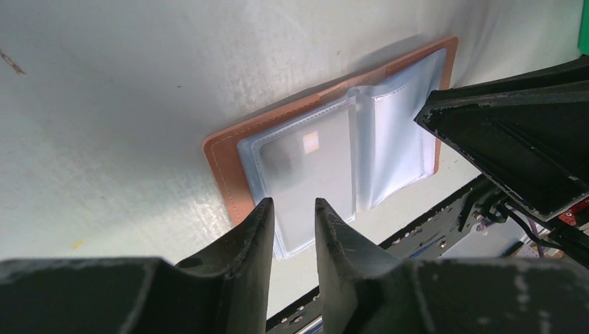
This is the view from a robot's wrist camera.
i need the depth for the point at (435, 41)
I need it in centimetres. 17 centimetres
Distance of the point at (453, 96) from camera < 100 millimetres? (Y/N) N
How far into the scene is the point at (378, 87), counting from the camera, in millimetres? 157 millimetres
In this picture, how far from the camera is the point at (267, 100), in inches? 5 inches
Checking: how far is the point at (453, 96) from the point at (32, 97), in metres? 0.19 metres
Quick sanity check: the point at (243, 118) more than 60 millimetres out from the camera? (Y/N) Y
